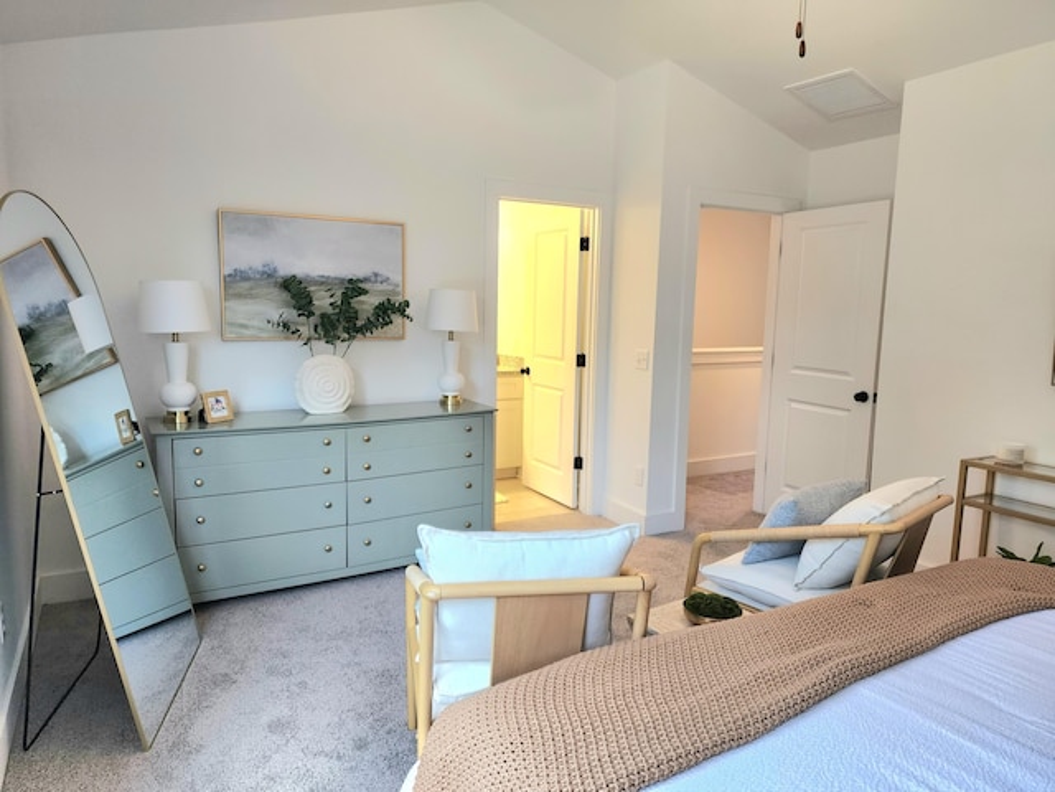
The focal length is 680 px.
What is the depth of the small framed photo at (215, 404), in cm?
313.5
